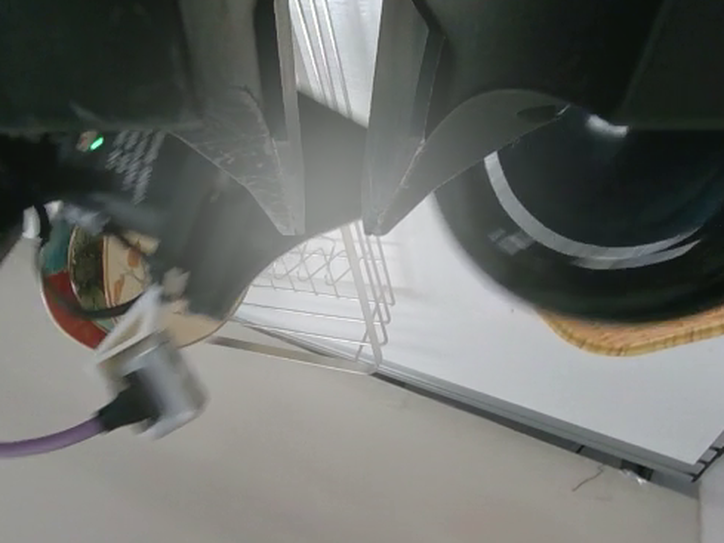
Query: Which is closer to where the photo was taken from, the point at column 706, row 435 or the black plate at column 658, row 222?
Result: The black plate at column 658, row 222.
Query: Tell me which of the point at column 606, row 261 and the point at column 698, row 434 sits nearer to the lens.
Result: The point at column 606, row 261.
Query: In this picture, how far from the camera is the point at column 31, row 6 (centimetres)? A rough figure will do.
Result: 3 centimeters.
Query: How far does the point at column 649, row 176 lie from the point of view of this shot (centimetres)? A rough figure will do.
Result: 22 centimeters.
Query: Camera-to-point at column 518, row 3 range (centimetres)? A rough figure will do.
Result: 5 centimeters.
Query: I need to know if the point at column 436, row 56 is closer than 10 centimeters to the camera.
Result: Yes.
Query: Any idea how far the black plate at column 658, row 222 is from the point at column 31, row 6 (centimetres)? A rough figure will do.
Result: 22 centimeters.
